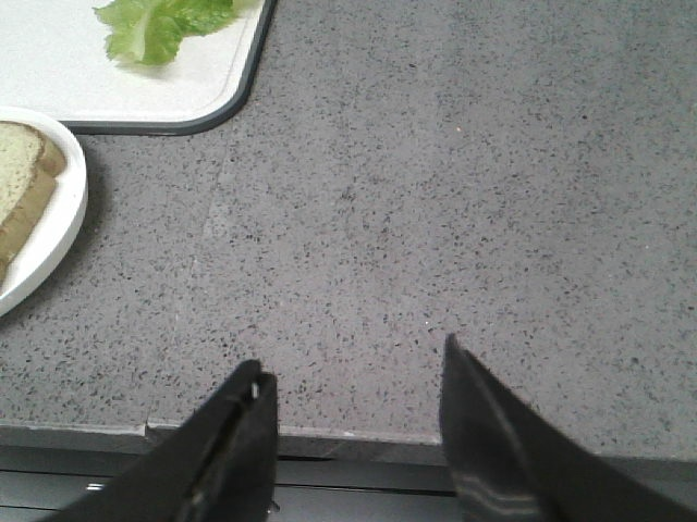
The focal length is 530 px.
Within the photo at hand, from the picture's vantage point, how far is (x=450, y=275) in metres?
0.291

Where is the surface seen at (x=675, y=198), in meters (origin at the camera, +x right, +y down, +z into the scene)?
(0.190, -0.029, 0.312)

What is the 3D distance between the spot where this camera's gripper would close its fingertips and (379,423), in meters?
0.141

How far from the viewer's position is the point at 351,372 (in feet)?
0.863

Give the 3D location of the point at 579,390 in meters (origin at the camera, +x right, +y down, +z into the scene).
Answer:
(0.109, 0.066, 0.251)

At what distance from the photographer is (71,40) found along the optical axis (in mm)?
433

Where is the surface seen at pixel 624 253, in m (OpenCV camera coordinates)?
(0.151, 0.003, 0.292)

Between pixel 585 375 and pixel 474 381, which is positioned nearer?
pixel 474 381

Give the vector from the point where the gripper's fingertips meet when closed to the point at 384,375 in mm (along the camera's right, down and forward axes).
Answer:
(16, 30, 144)

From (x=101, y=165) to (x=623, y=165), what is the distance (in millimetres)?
331

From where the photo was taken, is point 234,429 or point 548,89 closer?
point 234,429

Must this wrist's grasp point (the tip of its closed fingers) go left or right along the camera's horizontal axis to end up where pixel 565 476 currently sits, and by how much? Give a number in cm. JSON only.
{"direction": "right", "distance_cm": 2.5}

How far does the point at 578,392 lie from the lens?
0.251 meters

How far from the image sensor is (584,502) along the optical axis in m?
0.062

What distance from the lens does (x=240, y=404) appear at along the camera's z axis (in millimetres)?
92

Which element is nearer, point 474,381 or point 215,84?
point 474,381

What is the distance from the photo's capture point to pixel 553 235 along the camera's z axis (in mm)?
302

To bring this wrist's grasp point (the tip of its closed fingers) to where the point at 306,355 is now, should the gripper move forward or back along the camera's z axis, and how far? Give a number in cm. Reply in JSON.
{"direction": "forward", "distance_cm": 15.3}

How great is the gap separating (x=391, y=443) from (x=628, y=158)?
0.227 meters

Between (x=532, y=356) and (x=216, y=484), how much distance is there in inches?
8.58

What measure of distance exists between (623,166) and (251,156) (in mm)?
233

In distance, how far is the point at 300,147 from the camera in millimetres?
356

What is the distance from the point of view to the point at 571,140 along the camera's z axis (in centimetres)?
34.3

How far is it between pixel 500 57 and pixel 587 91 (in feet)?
0.221

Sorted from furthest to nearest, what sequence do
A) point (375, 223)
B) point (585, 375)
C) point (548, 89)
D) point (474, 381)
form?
point (548, 89), point (375, 223), point (585, 375), point (474, 381)

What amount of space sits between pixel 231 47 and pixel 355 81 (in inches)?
4.01

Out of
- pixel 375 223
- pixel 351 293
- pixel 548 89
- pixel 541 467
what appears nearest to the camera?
pixel 541 467
